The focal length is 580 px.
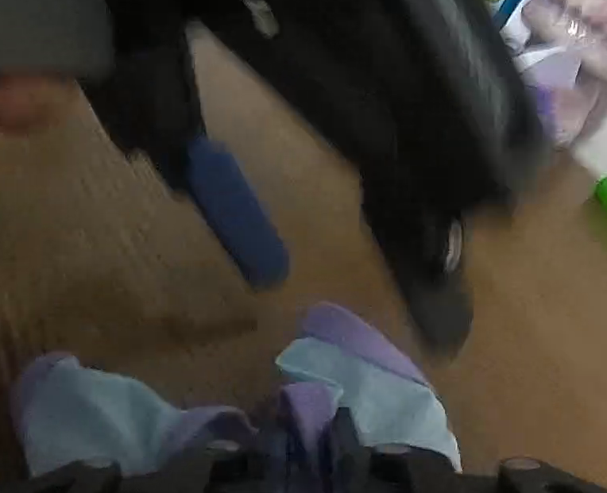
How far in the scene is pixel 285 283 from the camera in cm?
25.0

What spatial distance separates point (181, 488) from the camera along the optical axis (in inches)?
3.09

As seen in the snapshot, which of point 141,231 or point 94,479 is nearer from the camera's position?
point 94,479

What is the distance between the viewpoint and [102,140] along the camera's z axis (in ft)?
0.92

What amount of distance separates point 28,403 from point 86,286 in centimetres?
6.3

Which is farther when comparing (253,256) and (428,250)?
(253,256)

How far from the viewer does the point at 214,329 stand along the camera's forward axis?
0.705ft

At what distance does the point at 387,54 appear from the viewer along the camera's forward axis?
0.276 ft

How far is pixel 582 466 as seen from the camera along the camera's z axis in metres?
0.24

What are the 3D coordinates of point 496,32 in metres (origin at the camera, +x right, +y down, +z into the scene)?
(0.029, -0.033, 0.083)

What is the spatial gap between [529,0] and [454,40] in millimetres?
582

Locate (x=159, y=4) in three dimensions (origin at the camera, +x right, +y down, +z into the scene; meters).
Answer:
(-0.026, -0.044, 0.098)

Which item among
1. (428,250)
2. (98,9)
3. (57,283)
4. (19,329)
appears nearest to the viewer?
(98,9)

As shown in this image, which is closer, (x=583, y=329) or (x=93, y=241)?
(x=93, y=241)

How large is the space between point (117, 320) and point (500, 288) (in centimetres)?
21.5

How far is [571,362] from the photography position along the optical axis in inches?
11.62

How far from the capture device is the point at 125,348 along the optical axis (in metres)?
0.19

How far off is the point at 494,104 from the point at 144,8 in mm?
62

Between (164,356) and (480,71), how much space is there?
149 millimetres

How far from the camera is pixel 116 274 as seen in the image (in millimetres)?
216

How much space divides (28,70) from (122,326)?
11.6 centimetres

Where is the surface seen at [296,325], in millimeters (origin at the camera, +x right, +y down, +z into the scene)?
(-3, 31, 234)

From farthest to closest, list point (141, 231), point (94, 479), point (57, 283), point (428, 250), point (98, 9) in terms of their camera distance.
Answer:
point (141, 231), point (57, 283), point (428, 250), point (98, 9), point (94, 479)
